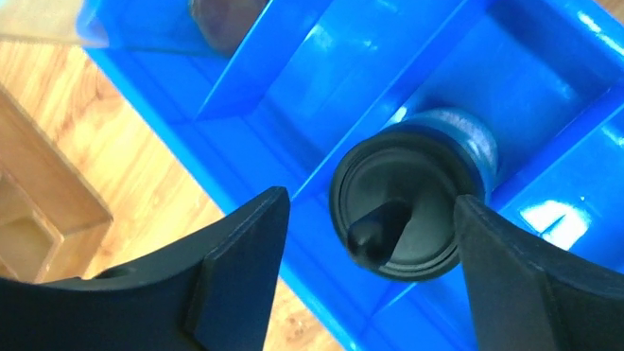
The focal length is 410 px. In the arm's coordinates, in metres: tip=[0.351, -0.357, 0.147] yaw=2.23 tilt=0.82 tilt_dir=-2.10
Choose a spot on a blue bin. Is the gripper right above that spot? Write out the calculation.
Blue bin: pixel (424, 17)
Spot straight below the gripper: (379, 194)
Offset right in the image ≈ -0.014 m, ignoring height (the point only appears right of the landing spot because of the viewpoint)
Offset up in the image ≈ 0.087 m
Image right, in the arm's axes = (cos(yaw), sin(yaw)) = (cos(2.23), sin(2.23)) = (-0.612, 0.790)
Image up, in the arm's axes = (-sin(yaw), cos(yaw)) = (-0.790, -0.612)
Move = offset right × image right + offset up × image up = -0.014 × (-0.612, 0.790) + 0.087 × (-0.790, -0.612) = (-0.060, -0.064) m
Target = tip + move = (0.351, -0.357) + (-0.060, -0.064) = (0.291, -0.421) m
Distance to move = √((-0.060)² + (-0.064)²) = 0.088 m
Lined up (within 0.02 m)? 0.088 ≥ 0.02, so no
